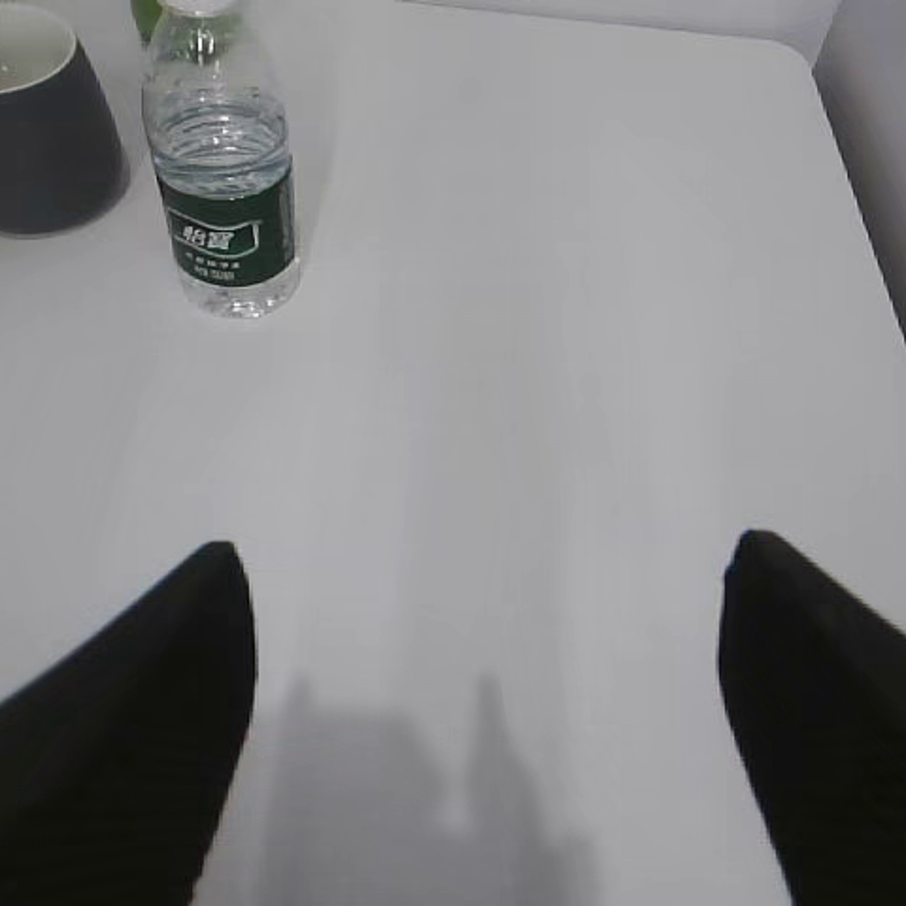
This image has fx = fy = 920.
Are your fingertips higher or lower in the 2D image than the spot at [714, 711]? higher
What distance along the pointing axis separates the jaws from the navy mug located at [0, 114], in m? 0.347 m
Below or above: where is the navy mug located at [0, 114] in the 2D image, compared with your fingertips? above
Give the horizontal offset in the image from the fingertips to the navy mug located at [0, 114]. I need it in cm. 21.6 cm to the left
